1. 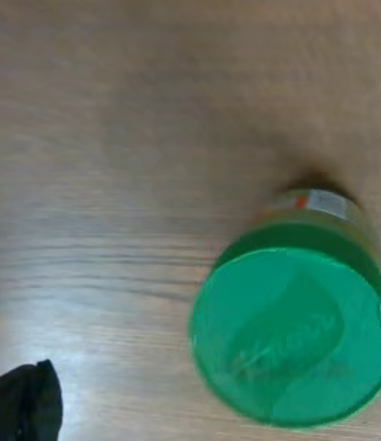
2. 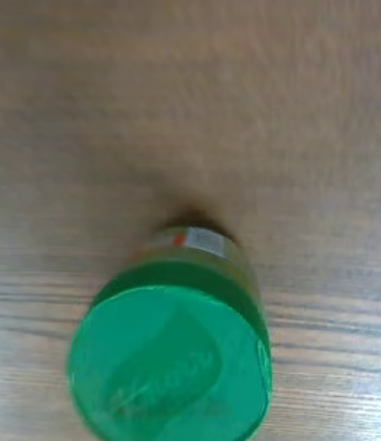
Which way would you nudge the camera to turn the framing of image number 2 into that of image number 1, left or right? left
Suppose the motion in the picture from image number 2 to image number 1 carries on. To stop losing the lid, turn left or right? right
